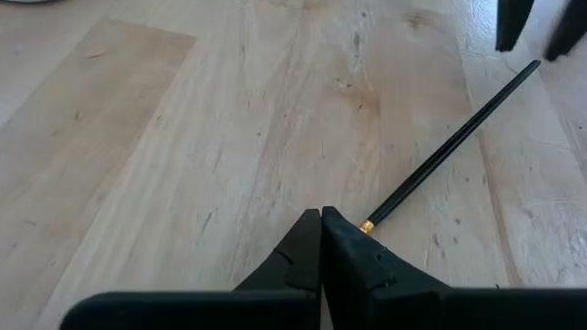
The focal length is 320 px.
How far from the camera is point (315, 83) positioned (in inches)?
6.54

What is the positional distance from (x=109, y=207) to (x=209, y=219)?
36mm

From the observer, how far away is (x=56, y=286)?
3.85 inches

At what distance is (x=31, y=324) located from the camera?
9.2 centimetres

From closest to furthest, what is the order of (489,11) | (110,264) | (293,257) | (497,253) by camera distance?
(293,257)
(110,264)
(497,253)
(489,11)

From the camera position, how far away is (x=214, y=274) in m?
0.106

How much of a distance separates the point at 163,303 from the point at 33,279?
9.4cm

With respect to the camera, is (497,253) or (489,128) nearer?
(497,253)

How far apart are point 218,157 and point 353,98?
0.075 m

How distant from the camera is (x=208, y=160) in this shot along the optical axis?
0.131 m

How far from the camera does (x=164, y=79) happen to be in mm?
152

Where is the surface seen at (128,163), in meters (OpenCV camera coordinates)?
(-0.064, -0.001, 0.124)

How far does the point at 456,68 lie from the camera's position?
19.1 cm

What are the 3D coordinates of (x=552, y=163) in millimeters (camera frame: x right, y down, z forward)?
(125, -1, 158)

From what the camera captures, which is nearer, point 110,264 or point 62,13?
point 110,264

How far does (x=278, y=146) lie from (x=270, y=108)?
0.074 feet

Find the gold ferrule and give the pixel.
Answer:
(366, 225)

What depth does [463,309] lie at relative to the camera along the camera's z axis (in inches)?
1.40
